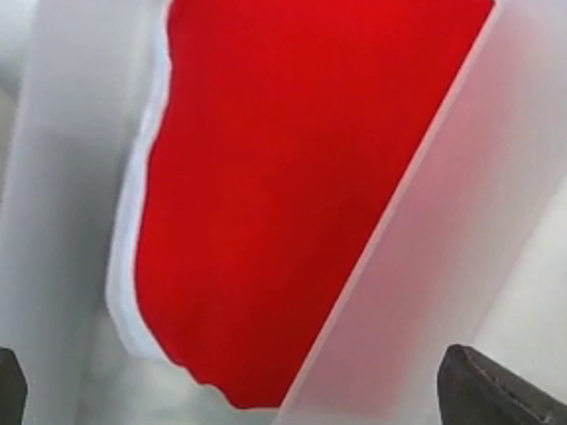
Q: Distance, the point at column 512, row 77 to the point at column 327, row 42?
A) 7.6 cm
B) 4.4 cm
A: B
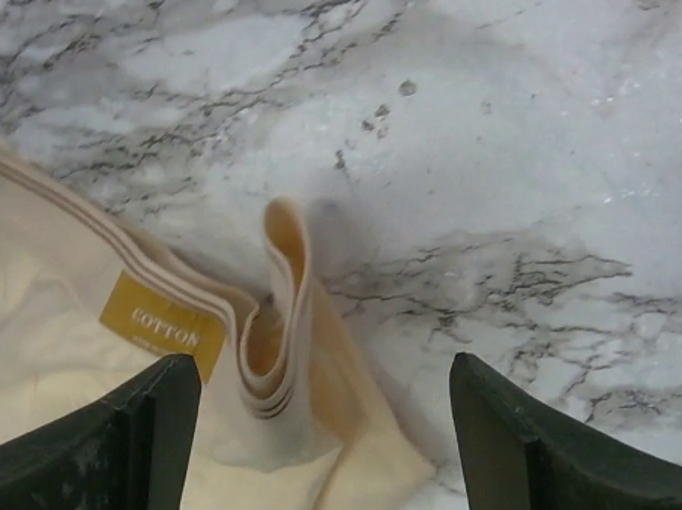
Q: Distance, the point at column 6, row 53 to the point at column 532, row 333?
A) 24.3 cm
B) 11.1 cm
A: A
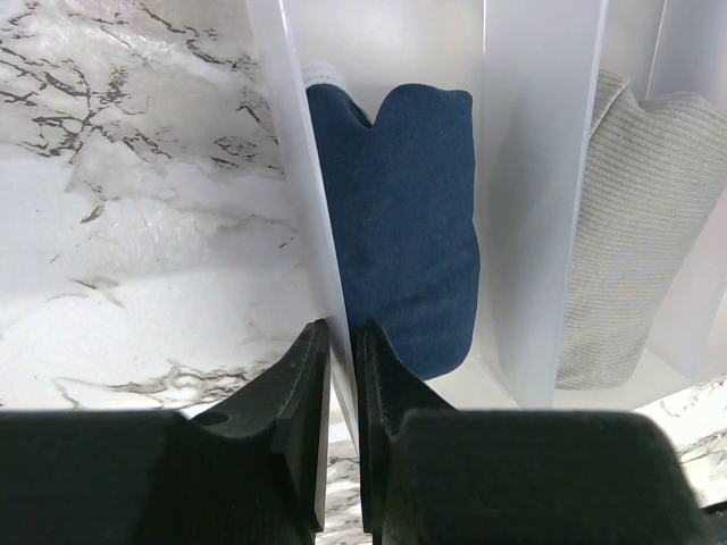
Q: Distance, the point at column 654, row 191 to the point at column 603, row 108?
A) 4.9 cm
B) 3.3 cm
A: A
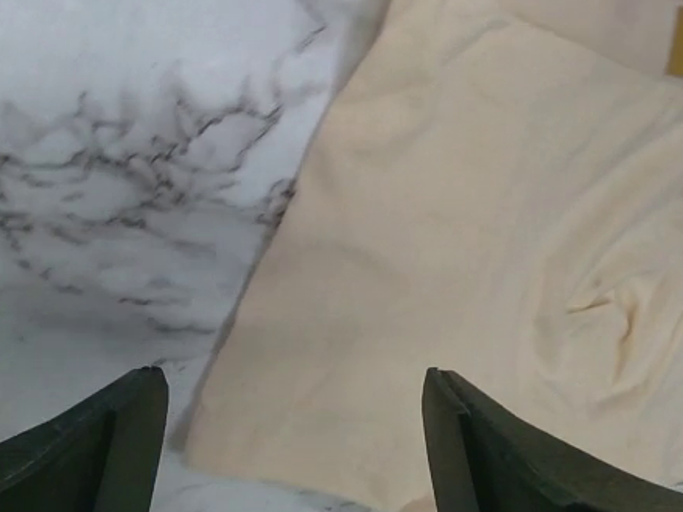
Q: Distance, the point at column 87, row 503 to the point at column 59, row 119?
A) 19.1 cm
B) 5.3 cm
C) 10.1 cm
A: C
